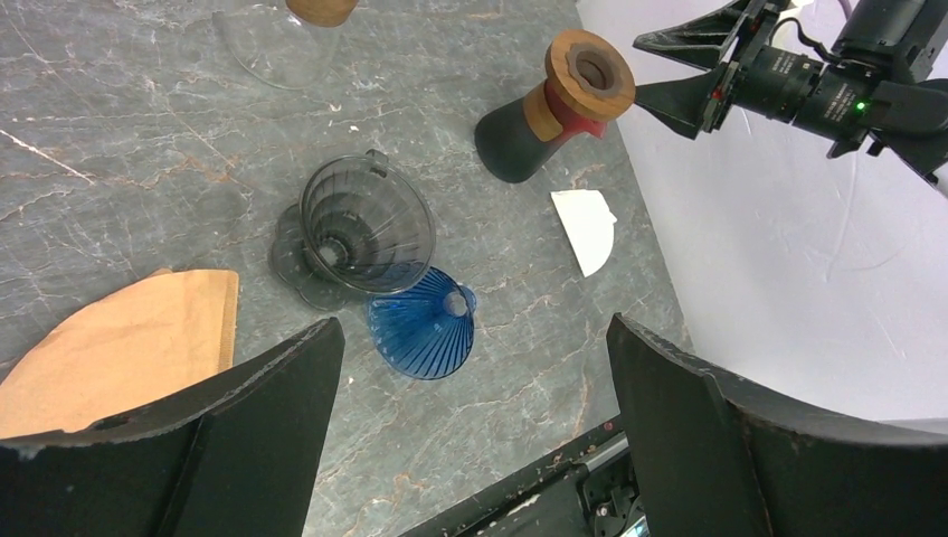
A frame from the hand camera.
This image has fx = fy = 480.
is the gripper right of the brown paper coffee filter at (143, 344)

Yes

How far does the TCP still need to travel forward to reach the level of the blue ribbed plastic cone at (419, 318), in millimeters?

Something like 164 mm.

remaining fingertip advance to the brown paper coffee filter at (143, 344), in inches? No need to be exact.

3 in in the pointing direction.

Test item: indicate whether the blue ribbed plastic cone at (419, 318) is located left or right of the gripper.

left

